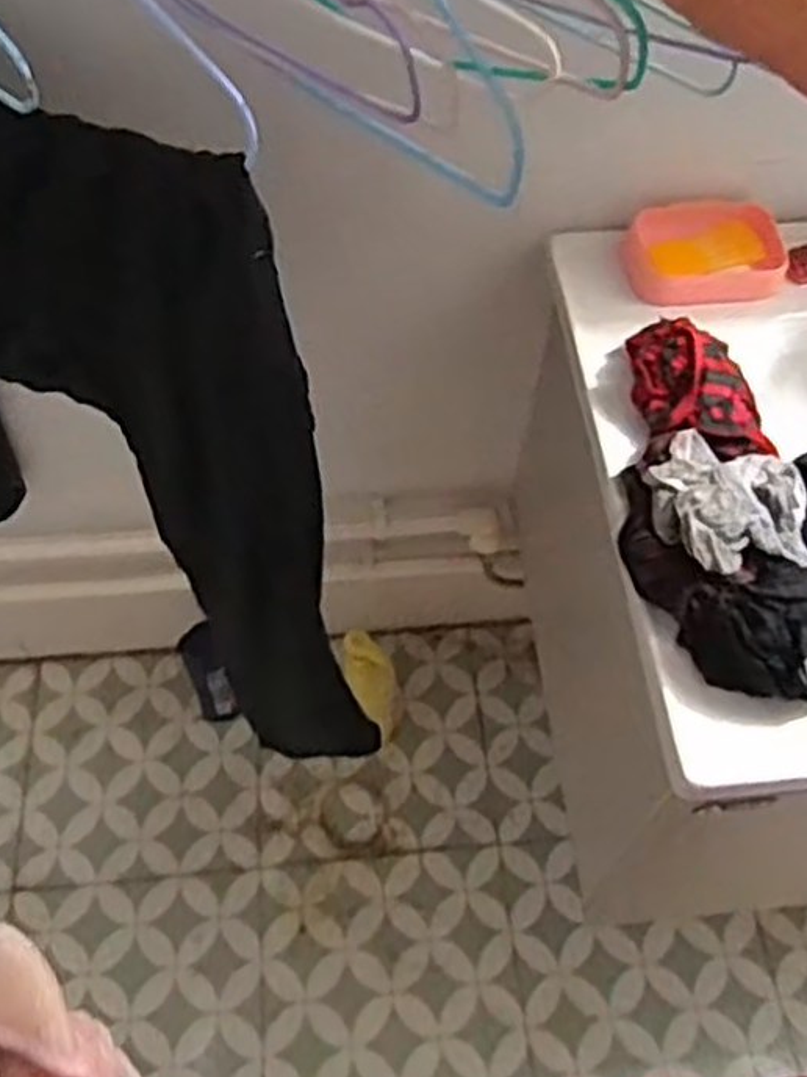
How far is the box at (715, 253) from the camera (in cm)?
89.1
